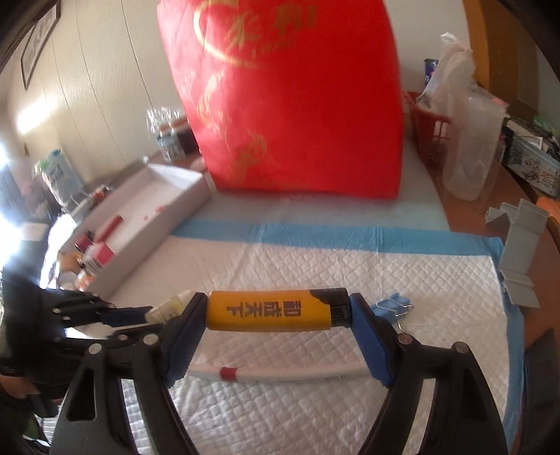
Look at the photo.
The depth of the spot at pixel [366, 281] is 18cm.
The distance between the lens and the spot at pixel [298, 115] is 17cm.
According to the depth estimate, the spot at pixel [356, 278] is 18cm from the camera.
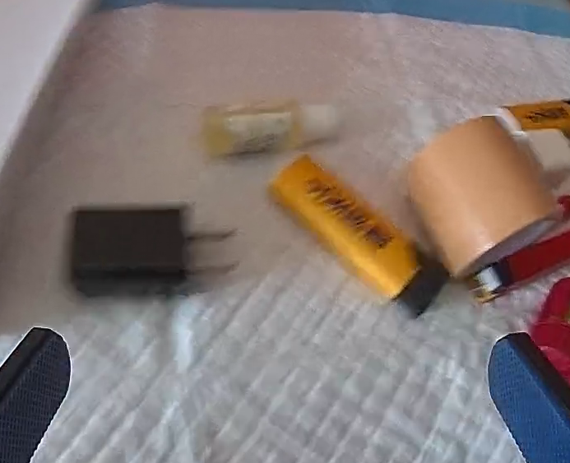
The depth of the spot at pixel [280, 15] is 27cm.
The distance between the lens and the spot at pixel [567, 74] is 30cm.
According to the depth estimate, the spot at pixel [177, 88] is 23cm from the camera.
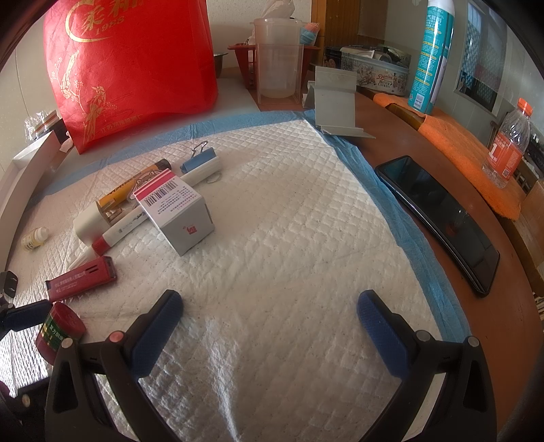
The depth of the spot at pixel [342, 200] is 16cm.
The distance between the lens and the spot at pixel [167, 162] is 17cm.
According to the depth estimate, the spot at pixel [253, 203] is 15cm from the camera.
